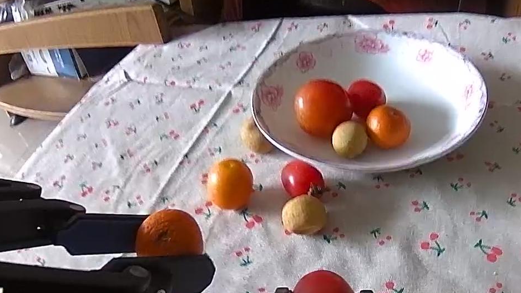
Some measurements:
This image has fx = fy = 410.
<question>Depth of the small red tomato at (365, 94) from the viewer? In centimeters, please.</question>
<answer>30.7</answer>
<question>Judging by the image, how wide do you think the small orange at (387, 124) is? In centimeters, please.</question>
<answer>3.2</answer>
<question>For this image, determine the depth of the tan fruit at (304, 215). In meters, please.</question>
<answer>0.253</answer>
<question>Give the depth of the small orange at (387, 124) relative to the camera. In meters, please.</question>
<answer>0.285</answer>
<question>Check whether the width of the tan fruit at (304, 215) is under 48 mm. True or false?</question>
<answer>true</answer>
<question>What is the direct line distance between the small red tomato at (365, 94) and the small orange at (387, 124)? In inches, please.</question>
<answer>1.5</answer>
